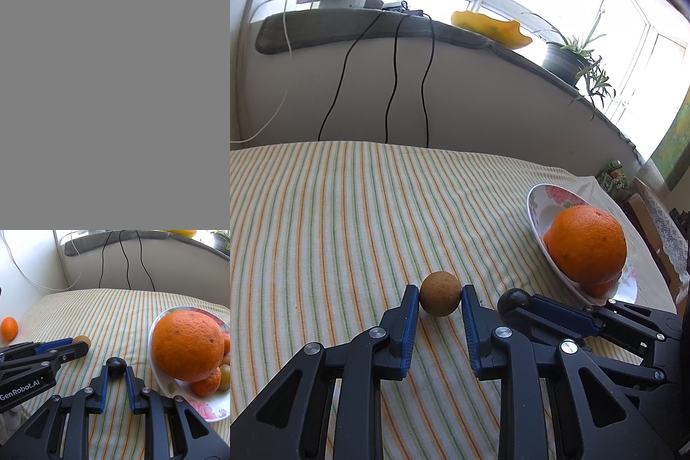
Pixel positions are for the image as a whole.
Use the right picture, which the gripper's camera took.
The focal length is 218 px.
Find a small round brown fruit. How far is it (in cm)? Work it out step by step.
Pixel: (440, 292)
Edges: (433, 316), (447, 272)
Span in the image = sqrt((447 - 433)^2 + (316 - 272)^2) = 46 px
Actual span: about 2.6 cm
Depth = focal length * actual span / span in the image = 218 * 2.6 / 46 = 12.3 cm
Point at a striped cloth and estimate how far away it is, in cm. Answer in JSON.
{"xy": [338, 230], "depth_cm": 14.9}
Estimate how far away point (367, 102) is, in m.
0.309
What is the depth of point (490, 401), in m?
0.098
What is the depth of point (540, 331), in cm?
10.8
